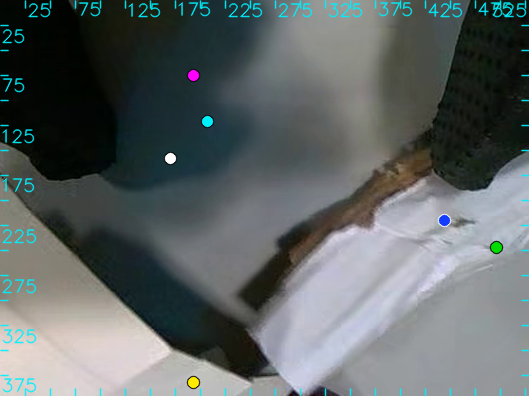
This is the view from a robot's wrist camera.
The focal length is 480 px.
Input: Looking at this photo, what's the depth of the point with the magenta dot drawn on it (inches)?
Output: roughly 3.8 inches
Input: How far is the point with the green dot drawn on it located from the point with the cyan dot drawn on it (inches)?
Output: roughly 2.6 inches
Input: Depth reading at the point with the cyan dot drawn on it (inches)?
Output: roughly 3.9 inches
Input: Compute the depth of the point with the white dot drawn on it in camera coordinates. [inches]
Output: roughly 4.0 inches
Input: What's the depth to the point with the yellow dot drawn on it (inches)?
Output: roughly 3.4 inches
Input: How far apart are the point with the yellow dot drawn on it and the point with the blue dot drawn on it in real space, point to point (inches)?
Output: roughly 2.3 inches
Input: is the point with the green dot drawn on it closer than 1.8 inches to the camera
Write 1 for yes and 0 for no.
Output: 0
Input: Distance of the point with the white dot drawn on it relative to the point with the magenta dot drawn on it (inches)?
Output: roughly 0.7 inches
